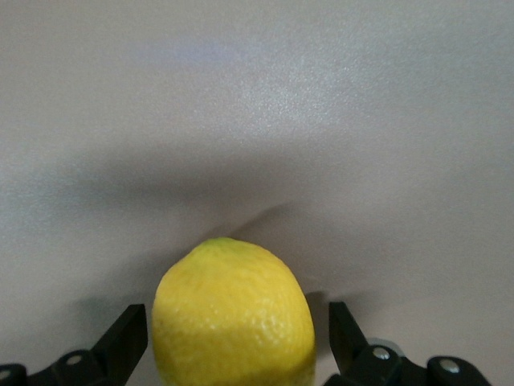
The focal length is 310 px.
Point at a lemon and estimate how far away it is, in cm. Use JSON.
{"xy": [233, 321], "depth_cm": 10.8}
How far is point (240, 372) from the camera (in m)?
0.105
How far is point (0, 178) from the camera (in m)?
0.144
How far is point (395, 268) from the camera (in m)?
0.160
